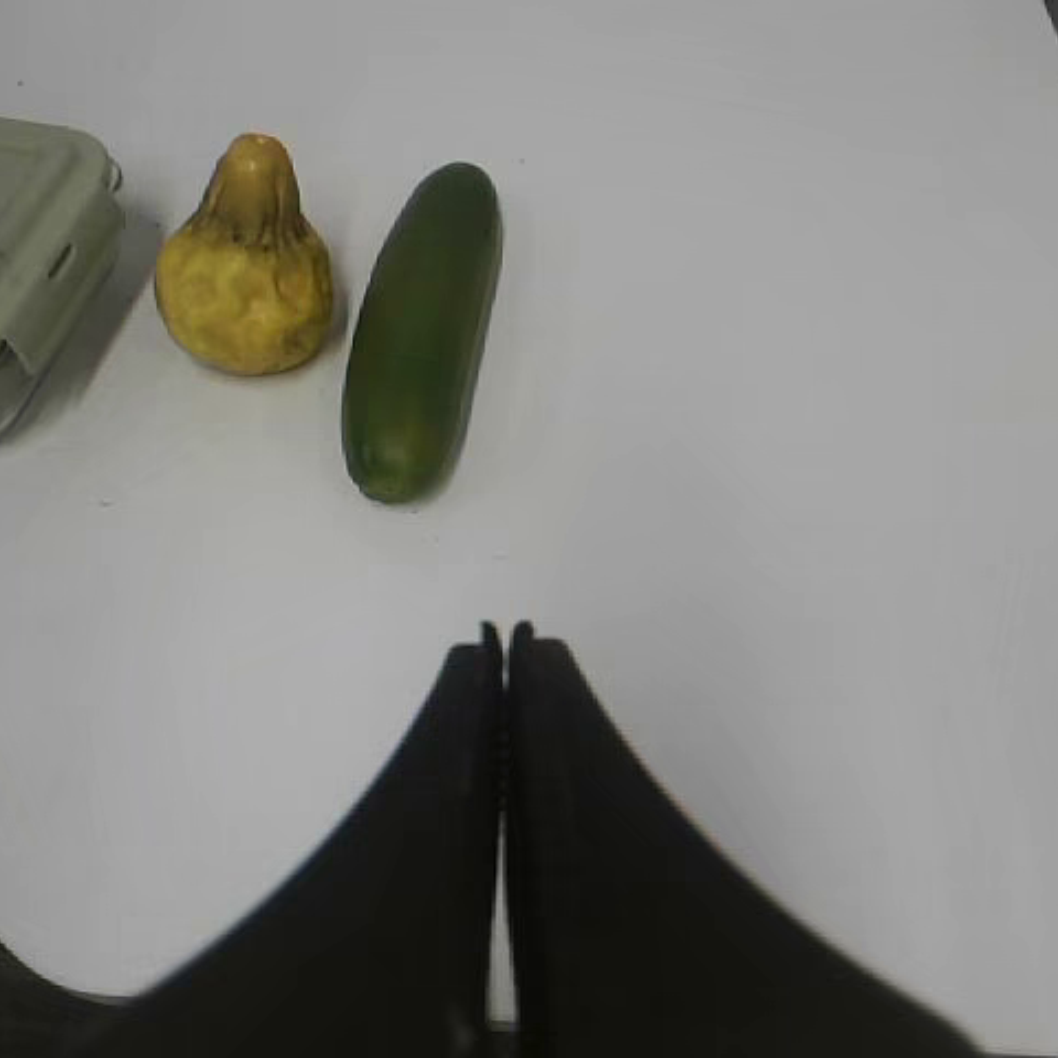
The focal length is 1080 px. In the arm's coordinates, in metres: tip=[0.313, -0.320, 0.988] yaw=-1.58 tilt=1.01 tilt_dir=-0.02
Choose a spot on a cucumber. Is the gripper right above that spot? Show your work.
Cucumber: pixel (422, 331)
Spot straight below the gripper: (474, 1011)
Offset right in the picture ~ -0.022 m
Offset up in the picture ~ 0.229 m
Picture right, in the arm's axes = (cos(yaw), sin(yaw)) = (cos(-1.58), sin(-1.58)) = (-0.009, -1.000)
Picture up, in the arm's axes = (-sin(yaw), cos(yaw)) = (1.000, -0.009)
Move = offset right * picture right + offset up * picture up = -0.022 * (-0.009, -1.000) + 0.229 * (1.000, -0.009) = (0.229, 0.020) m
Goal = tip + move = (0.313, -0.320) + (0.229, 0.020) = (0.542, -0.300) m
Length of the move = sqrt(0.229**2 + 0.020**2) = 0.230 m
Lined up (within 0.02 m)? 0.230 >= 0.02, so no
